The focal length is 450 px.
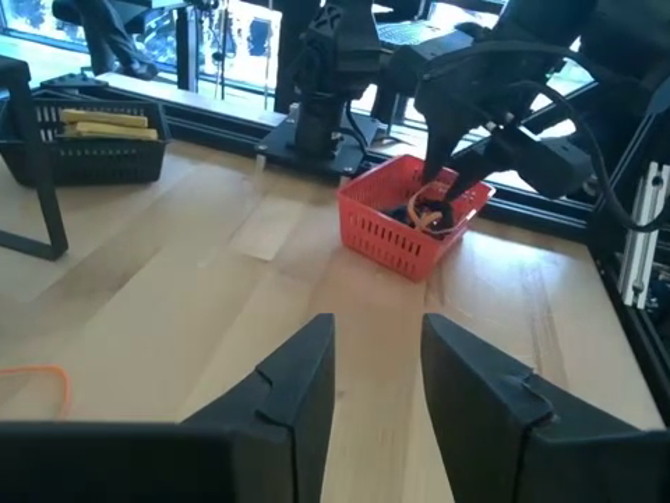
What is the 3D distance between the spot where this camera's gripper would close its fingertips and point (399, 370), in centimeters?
23.3

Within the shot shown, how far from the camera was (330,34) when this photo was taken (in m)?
0.47

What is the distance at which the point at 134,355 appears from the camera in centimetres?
30.1

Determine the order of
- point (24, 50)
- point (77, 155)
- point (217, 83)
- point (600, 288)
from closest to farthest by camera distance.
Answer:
point (77, 155) < point (600, 288) < point (217, 83) < point (24, 50)

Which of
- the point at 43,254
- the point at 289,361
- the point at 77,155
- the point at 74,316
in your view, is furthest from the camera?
the point at 77,155

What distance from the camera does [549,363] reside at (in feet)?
1.19

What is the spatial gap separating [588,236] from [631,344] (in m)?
0.16

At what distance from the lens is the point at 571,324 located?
408 mm

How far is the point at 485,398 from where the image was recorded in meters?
0.07

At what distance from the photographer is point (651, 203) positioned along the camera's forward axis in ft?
1.51

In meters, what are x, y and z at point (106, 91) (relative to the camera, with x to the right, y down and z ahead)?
(-0.319, -0.223, 0.630)

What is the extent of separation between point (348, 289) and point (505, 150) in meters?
0.17

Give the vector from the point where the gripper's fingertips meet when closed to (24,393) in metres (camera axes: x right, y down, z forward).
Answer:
(-0.195, 0.064, 0.156)

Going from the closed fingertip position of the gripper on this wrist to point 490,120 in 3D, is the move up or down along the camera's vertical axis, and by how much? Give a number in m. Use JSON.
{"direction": "up", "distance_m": 0.116}

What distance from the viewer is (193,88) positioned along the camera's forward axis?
2206 millimetres

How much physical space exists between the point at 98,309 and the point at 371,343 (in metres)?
0.20

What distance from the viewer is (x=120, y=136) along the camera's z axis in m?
0.43

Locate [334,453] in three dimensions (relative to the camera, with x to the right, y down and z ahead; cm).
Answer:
(0.0, 12.0, 26.8)

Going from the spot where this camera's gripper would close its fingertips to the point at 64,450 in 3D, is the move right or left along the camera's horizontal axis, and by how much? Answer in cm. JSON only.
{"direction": "left", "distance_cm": 3.1}

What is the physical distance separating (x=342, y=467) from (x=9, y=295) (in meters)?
0.27

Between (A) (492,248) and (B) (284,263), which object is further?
(A) (492,248)

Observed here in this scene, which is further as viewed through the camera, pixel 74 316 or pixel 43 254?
pixel 43 254

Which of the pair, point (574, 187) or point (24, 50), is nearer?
point (574, 187)

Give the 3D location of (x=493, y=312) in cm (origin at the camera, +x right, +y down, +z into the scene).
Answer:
(14.2, 5.4, 40.3)

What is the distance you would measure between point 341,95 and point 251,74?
2536mm

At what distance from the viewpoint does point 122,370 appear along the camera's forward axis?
11.38 inches

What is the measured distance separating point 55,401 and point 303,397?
0.871 feet
